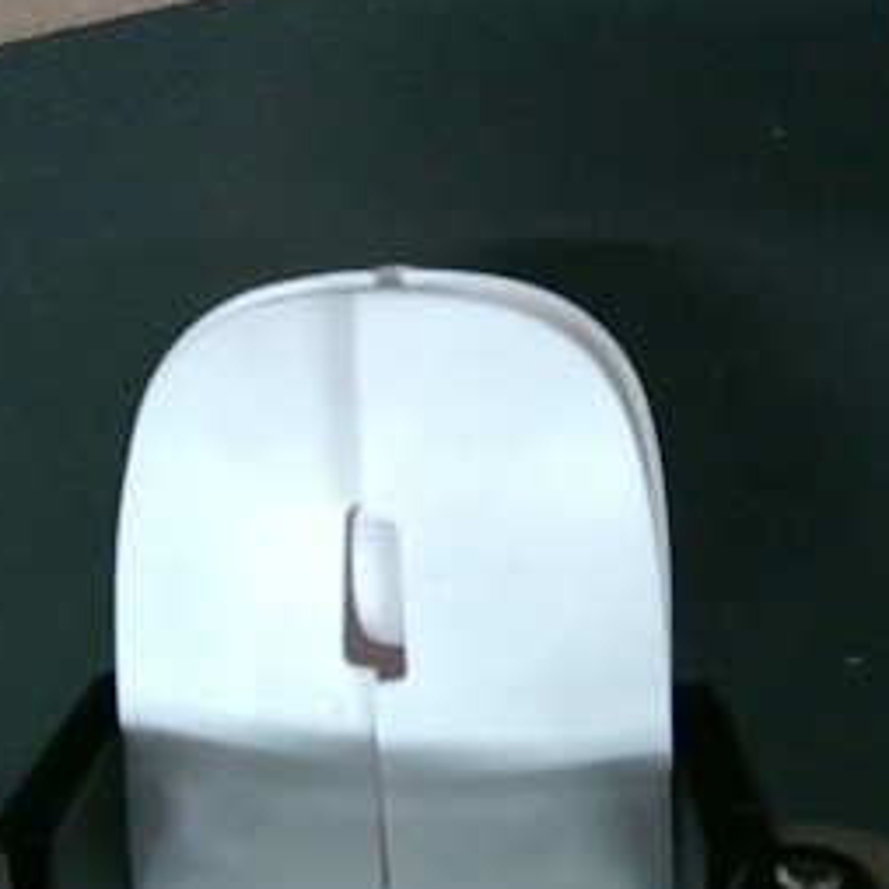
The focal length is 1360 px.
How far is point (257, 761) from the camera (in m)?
0.142
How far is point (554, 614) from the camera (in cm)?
13.9
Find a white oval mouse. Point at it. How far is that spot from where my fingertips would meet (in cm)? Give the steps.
Where the fingertips would meet: pixel (405, 793), depth ≈ 16.4 cm
White oval mouse: pixel (397, 666), depth ≈ 14.0 cm
Ahead = object depth - fingertip depth = 14.0 - 16.4 = -2.4 cm
Right of the fingertips ≈ 0.1 cm
Down from the fingertips ≈ -2.2 cm
Distance = sqrt(ahead^2 + right^2 + down^2) = sqrt((-2.4)^2 + 0.1^2 + (-2.2)^2) = 3.3 cm
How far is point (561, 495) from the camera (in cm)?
13.8
